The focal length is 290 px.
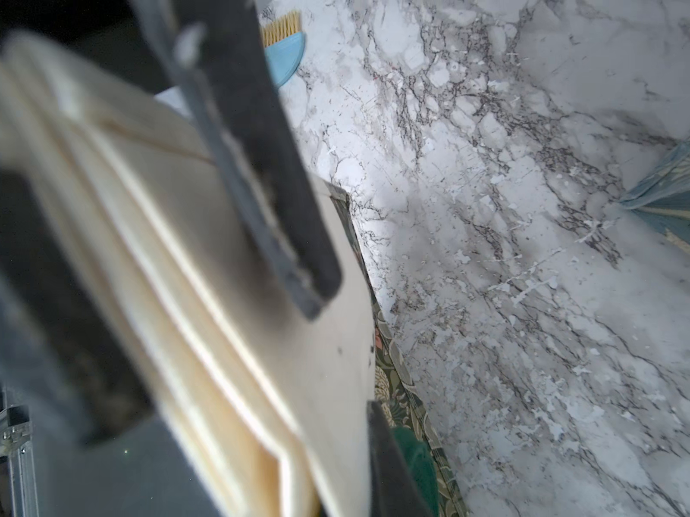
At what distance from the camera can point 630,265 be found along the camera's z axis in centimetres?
26.2

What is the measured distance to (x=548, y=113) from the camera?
299mm

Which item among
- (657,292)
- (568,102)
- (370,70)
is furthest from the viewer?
(370,70)

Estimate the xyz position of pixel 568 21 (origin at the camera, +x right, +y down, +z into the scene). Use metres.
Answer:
(0.229, -0.227, 0.304)

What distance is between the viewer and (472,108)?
1.067ft

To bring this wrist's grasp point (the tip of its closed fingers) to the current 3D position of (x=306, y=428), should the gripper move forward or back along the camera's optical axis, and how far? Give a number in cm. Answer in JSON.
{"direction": "back", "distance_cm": 4.2}

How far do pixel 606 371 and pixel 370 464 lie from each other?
29.3 cm

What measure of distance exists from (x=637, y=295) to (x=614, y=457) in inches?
5.05

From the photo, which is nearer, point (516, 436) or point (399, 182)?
point (516, 436)

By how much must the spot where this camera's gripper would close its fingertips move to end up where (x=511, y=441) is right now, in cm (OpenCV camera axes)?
(15.6, 10.8, 18.0)

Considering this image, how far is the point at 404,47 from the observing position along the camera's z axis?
14.32 inches

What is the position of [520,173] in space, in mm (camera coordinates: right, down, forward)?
(178, -81, 301)

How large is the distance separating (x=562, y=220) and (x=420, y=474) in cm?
24.7

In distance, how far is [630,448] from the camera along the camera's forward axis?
247 millimetres

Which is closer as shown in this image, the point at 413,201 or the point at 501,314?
the point at 501,314

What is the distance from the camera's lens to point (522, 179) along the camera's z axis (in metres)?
0.30

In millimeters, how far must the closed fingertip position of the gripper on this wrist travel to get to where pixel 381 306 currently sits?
240

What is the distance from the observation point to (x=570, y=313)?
272 millimetres

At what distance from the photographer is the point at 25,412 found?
0.53 meters

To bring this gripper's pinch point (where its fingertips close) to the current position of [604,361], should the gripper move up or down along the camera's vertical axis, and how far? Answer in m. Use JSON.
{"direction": "down", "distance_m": 0.033}

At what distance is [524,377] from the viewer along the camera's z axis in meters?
0.28

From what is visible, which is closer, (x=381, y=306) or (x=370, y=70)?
(x=381, y=306)

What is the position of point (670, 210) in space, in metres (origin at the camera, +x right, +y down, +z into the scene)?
(0.262, -0.036, 0.242)

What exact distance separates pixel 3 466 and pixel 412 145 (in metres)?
0.96

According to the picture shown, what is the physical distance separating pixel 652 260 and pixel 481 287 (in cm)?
13.5

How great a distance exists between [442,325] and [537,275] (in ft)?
0.33

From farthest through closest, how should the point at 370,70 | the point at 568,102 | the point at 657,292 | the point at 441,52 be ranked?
the point at 370,70, the point at 441,52, the point at 568,102, the point at 657,292
